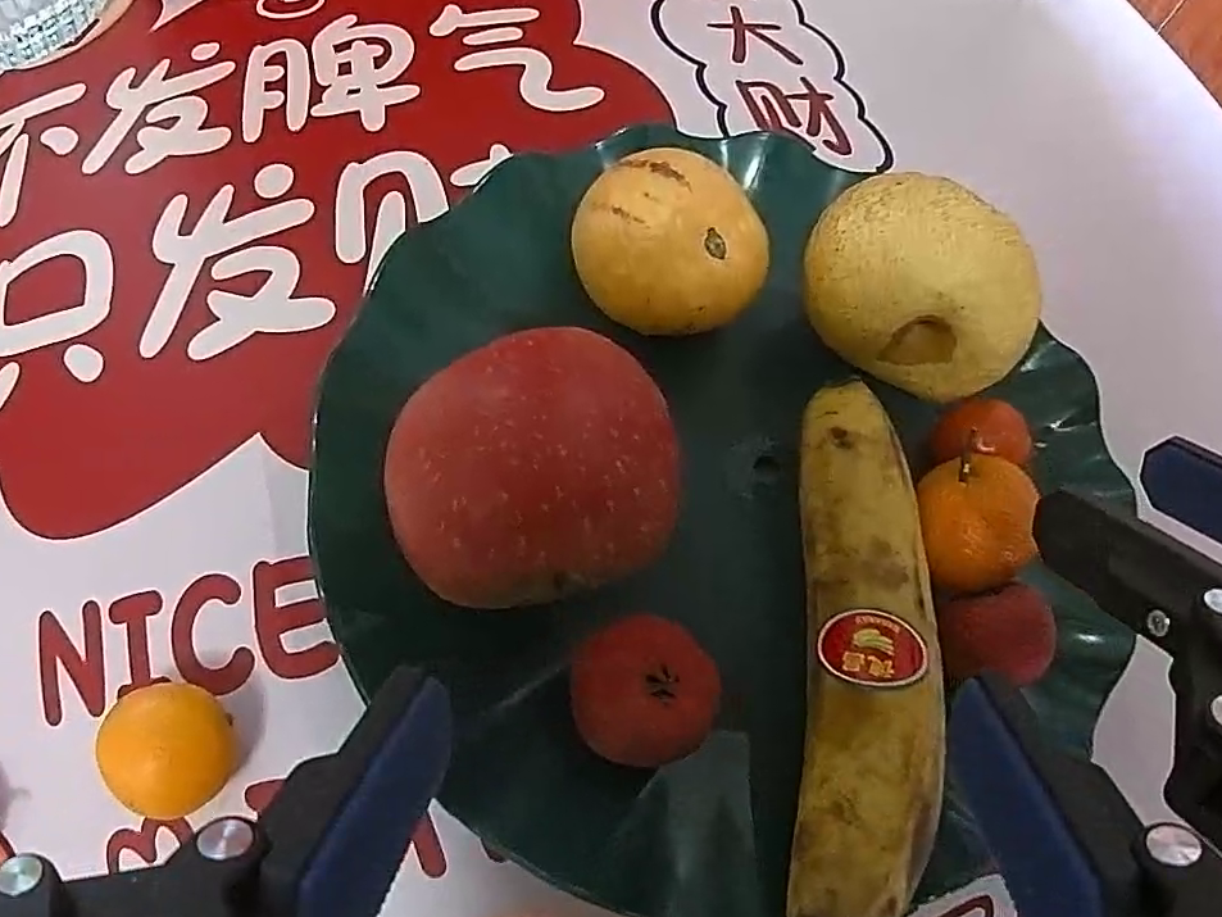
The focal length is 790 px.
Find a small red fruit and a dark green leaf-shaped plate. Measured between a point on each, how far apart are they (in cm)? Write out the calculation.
Small red fruit: pixel (648, 686), depth ≈ 16.6 cm
Dark green leaf-shaped plate: pixel (684, 843), depth ≈ 16.4 cm
Gap across the image ≈ 3.8 cm
Depth gap = 16.6 − 16.4 = 0.2 cm
Straight-line distance = √(gap across the image² + depth gap²) = √(3.8² + 0.2²) = 3.8 cm
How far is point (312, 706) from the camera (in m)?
0.175
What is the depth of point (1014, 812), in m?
0.089
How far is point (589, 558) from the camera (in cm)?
15.7
